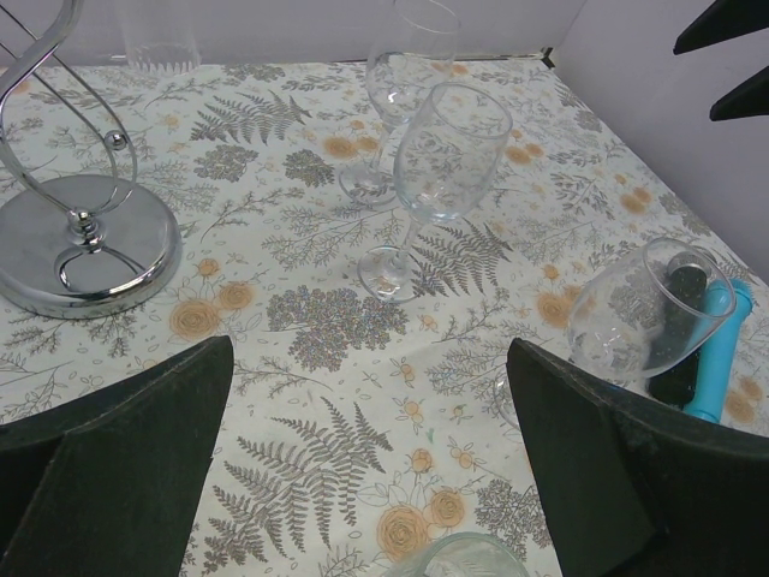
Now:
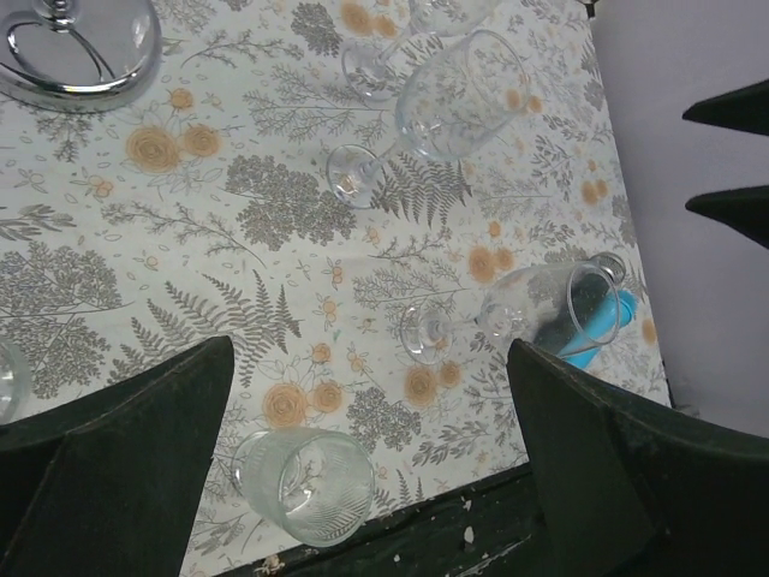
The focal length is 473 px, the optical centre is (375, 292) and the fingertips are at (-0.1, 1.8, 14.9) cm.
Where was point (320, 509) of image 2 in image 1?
out of view
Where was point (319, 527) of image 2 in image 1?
out of view
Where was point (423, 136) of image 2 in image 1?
[433, 203]
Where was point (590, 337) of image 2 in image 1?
[712, 315]
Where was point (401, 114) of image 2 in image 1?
[404, 193]
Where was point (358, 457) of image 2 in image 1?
[506, 564]
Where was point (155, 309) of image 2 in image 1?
[234, 470]
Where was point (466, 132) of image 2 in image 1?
[472, 183]
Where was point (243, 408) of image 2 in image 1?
[357, 550]
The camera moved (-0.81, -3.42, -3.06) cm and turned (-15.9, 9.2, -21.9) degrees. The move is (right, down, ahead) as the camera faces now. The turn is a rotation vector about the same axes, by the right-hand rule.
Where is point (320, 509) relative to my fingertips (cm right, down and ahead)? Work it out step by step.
Same point in image 1: out of view, so can't triangulate
Depth by eye: about 30.8 cm
Right of the camera = (x - centre x) * depth / focal length = (320 - 375) * 30.8 / 473 = -3.6 cm
Down from the camera = (y - centre y) * depth / focal length = (509 - 292) * 30.8 / 473 = 14.1 cm
From the fingertips = (right, down, depth) - fingertips = (-3.6, 14.1, 30.8) - (-0.1, 1.8, 14.9) = (-3.5, 12.3, 15.9) cm
Between the fingers? no
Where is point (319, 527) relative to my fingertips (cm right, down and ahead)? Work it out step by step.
Same point in image 1: out of view, so can't triangulate
Depth by eye: about 29.4 cm
Right of the camera = (x - centre x) * depth / focal length = (319 - 375) * 29.4 / 473 = -3.5 cm
Down from the camera = (y - centre y) * depth / focal length = (527 - 292) * 29.4 / 473 = 14.6 cm
From the fingertips = (right, down, depth) - fingertips = (-3.5, 14.6, 29.4) - (-0.1, 1.8, 14.9) = (-3.4, 12.8, 14.5) cm
Between the fingers? no
